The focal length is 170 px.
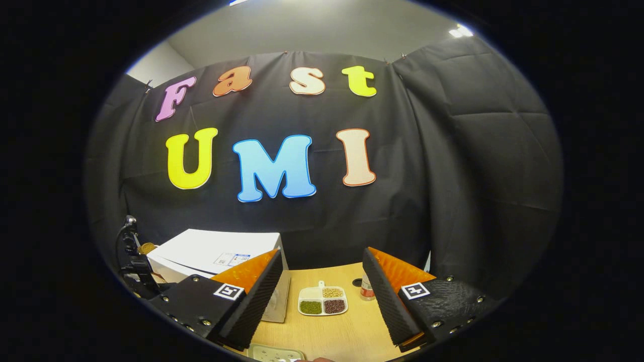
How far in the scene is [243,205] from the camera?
1.974ft

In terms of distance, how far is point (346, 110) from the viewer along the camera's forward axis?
0.671m

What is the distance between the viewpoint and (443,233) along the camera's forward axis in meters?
0.526

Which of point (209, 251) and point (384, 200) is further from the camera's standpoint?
point (384, 200)

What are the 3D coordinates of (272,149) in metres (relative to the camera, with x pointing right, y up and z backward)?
(-0.204, 0.164, -0.618)

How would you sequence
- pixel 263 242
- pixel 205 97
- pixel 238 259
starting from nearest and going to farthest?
1. pixel 238 259
2. pixel 263 242
3. pixel 205 97

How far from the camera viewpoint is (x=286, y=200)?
63.2 cm

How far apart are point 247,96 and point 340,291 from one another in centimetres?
98.4

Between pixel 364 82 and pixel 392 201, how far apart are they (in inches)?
28.29

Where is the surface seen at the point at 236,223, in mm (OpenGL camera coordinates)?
(-367, -188, -596)

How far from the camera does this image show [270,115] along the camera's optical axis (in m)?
0.613

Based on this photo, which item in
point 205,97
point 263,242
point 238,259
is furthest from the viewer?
point 205,97

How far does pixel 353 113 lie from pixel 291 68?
0.453 meters

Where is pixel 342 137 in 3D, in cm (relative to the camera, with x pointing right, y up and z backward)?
(8.6, 23.2, -66.6)

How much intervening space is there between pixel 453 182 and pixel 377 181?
13.69 inches

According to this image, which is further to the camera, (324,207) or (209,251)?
(324,207)

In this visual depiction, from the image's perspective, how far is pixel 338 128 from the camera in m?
0.665

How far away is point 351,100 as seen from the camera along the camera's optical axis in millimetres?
676

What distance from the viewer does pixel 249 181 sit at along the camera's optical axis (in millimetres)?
604

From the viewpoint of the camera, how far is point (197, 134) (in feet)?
1.776

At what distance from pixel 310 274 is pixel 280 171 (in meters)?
0.485

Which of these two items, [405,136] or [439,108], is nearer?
[439,108]

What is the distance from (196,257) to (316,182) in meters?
0.529
